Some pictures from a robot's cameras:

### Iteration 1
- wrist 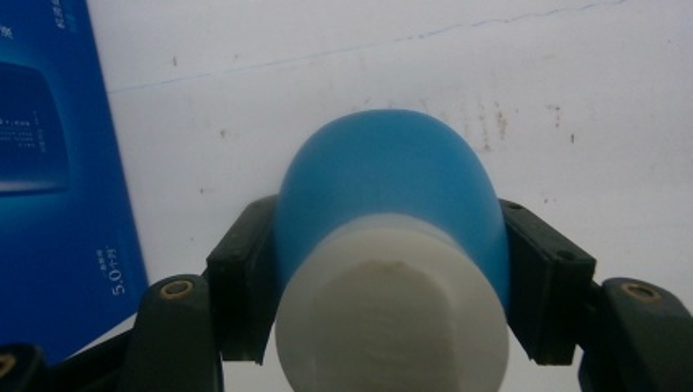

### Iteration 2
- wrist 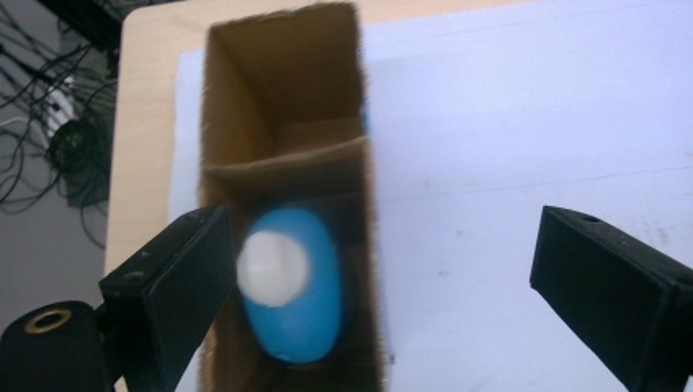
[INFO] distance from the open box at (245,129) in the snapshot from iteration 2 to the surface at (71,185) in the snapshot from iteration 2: 124.3 cm.
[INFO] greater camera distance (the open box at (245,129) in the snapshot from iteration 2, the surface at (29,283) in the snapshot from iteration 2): The surface at (29,283) in the snapshot from iteration 2.
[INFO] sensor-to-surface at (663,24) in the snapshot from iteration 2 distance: 36.6 cm.
